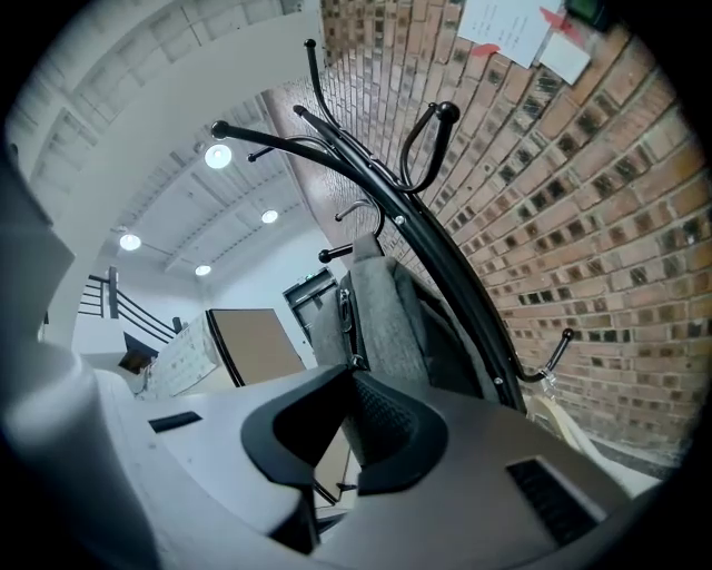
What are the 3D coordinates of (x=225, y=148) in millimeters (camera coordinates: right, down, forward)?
(-2498, -2617, 2247)

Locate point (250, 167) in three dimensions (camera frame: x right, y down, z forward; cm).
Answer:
(-251.9, -283.0, 324.7)

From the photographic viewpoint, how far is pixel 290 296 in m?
5.241

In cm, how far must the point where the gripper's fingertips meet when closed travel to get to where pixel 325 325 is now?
3.7

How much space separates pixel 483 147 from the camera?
0.347 meters

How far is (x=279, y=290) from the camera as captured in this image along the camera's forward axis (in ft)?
16.605

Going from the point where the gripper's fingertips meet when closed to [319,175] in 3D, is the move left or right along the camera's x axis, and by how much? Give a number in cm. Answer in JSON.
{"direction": "left", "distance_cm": 45.6}

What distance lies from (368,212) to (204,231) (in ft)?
16.692

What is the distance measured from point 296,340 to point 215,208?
4.506 m

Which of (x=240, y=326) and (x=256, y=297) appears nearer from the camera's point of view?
(x=240, y=326)

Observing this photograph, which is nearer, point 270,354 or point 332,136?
point 332,136

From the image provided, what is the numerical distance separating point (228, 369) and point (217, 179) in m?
4.397

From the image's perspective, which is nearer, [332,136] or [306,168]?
[332,136]

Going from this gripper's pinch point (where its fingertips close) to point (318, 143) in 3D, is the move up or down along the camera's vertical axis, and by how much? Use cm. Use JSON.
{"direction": "up", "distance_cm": 30.3}

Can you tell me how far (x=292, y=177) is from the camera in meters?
3.795

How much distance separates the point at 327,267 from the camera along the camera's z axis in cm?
520.4

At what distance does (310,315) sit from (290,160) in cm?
435.7

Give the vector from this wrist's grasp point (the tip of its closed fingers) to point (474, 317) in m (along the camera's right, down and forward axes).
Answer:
(0.147, -0.013, 0.062)

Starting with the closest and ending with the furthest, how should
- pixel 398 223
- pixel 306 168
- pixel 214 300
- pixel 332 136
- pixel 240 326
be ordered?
pixel 398 223 → pixel 332 136 → pixel 240 326 → pixel 306 168 → pixel 214 300

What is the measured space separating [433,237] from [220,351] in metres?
1.247

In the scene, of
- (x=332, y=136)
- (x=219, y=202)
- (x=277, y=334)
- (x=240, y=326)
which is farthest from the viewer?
(x=219, y=202)

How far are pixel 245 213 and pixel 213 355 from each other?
4.846 metres

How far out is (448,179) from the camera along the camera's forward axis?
544 millimetres

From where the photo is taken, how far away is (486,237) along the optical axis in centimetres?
54.1

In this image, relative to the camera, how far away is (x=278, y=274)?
200.28 inches

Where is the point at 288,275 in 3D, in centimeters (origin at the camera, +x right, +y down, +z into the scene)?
(-206.4, -24.3, 510.6)

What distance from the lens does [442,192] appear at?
0.613 meters
